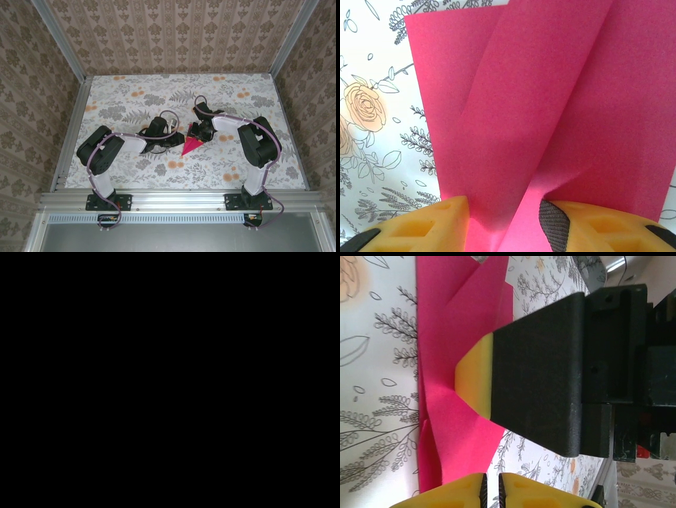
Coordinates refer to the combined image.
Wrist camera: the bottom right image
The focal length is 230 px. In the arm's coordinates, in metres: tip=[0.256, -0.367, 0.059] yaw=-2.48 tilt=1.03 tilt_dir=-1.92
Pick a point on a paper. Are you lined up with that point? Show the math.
Paper: at (458, 333)
Where the gripper would land if lowered vertically: (426, 467)
Gap right in the picture ≈ 0.019 m
Gap up in the picture ≈ 0.073 m
Picture right, in the arm's axes = (cos(yaw), sin(yaw)) = (cos(-2.48), sin(-2.48)) = (-0.789, -0.614)
Picture up, in the arm's axes = (-sin(yaw), cos(yaw)) = (0.614, -0.789)
Move = gap right × picture right + gap up × picture up = 0.019 × (-0.789, -0.614) + 0.073 × (0.614, -0.789) = (0.030, -0.069) m
Target = tip + move = (0.256, -0.367) + (0.030, -0.069) = (0.286, -0.436) m
Distance to move = √(0.030² + (-0.069)²) = 0.075 m
Lined up (within 0.02 m)? 0.075 ≥ 0.02, so no
